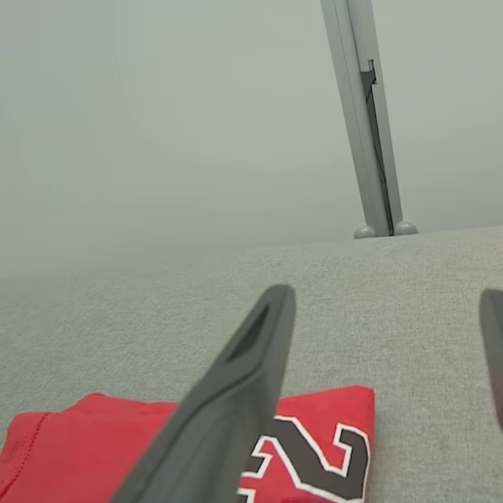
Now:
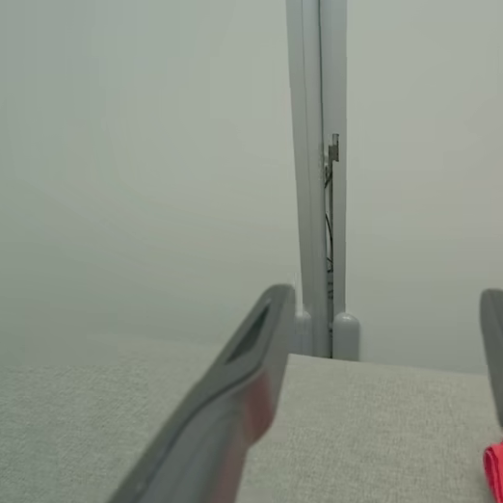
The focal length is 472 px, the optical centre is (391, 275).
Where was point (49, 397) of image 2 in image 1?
[213, 281]
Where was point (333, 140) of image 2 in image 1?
[369, 66]
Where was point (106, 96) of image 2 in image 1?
[170, 69]
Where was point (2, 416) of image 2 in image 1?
[186, 296]
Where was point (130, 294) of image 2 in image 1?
[218, 243]
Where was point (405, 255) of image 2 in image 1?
[447, 156]
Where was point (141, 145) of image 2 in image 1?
[206, 107]
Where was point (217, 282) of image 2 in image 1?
[290, 216]
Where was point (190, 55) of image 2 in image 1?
[235, 16]
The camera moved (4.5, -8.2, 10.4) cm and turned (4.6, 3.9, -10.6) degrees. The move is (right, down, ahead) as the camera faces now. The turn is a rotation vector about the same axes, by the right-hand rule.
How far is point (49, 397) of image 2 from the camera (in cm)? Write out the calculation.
Same point in image 1: (213, 281)
Lens distortion: too large to triangulate
Depth by eye ≈ 33.6 cm
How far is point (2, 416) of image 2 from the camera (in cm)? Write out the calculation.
Same point in image 1: (186, 296)
Lens distortion: too large to triangulate
Depth by eye ≈ 31.5 cm
